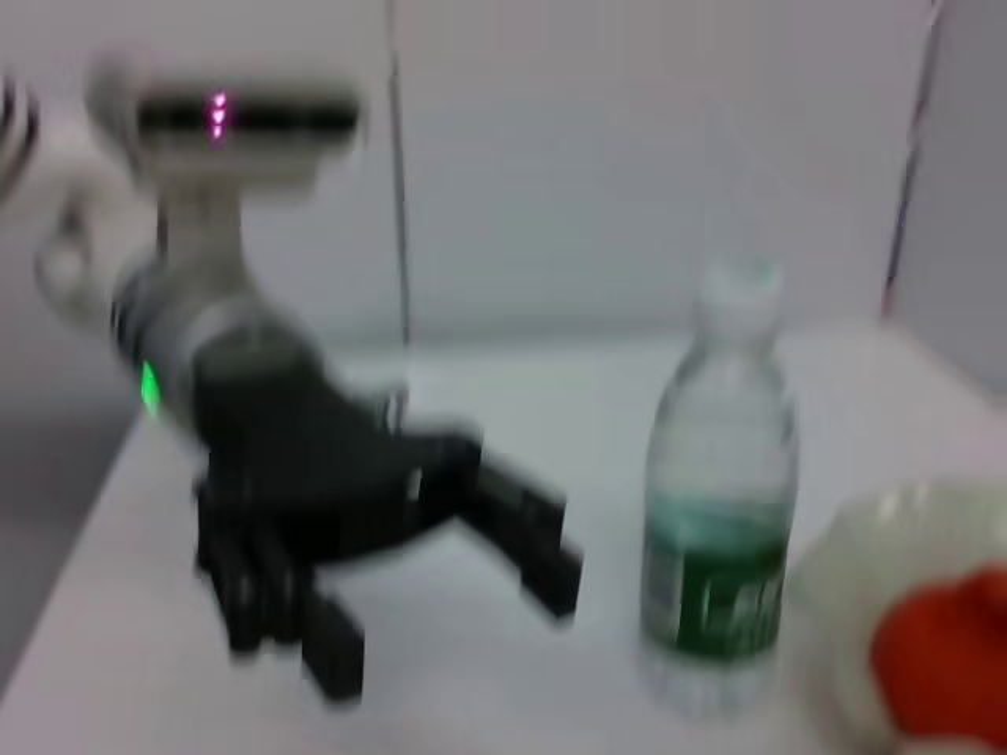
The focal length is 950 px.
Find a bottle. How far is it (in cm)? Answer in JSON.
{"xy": [721, 455], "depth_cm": 36.2}
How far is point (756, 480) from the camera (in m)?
0.363
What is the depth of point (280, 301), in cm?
76.5
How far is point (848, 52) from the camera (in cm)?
71.7
